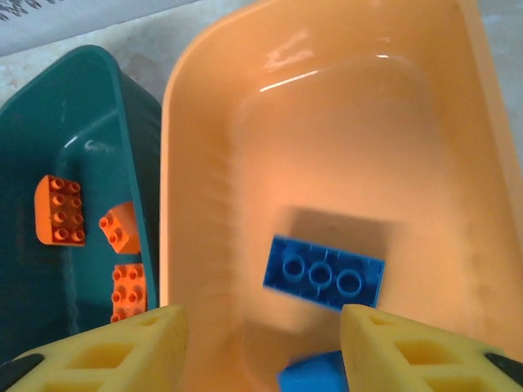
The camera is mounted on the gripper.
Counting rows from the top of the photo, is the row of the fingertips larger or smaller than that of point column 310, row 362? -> The row number is smaller for the fingertips.
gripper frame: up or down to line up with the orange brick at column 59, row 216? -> Go down.
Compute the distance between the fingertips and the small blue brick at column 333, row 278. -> Roughly 0.084 m.
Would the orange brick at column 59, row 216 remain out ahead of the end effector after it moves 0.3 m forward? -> No
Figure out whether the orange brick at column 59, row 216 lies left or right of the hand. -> That's left.
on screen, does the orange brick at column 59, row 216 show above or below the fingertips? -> The orange brick at column 59, row 216 appears above the fingertips in the frame.
